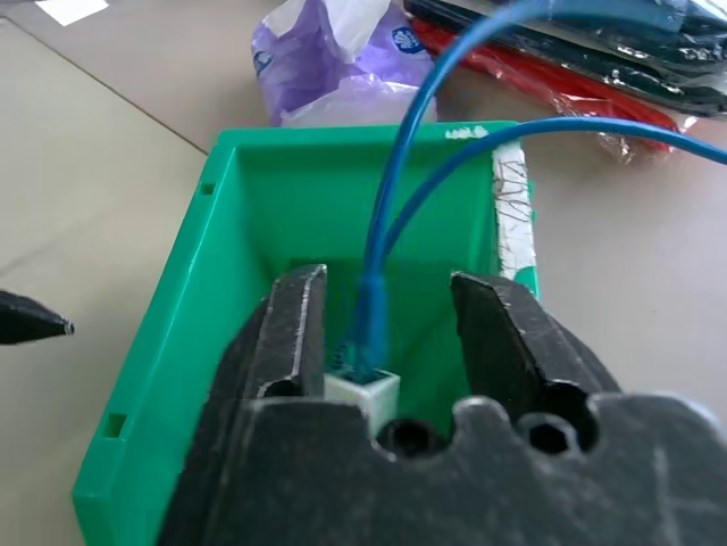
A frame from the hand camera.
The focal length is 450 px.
What distance separates the surface at (35,30) from the camera? Give it in millimeters.
Somewhere near 493 millimeters.

Give the depth of the surface at (57,330) relative to the camera. Give it in millimeters.
Roughly 177 millimeters from the viewpoint.

What distance separates the surface at (257,345) from the camera? Give it in millimeters.
Roughly 71 millimeters.

Camera distance of the surface at (110,109)? Give it in millimeters.
Maybe 389 millimeters.

Estimate, in the real 3D scene, the distance from the surface at (281,52) to the surface at (57,330). Give it in millimeters.
I'd say 206 millimeters.

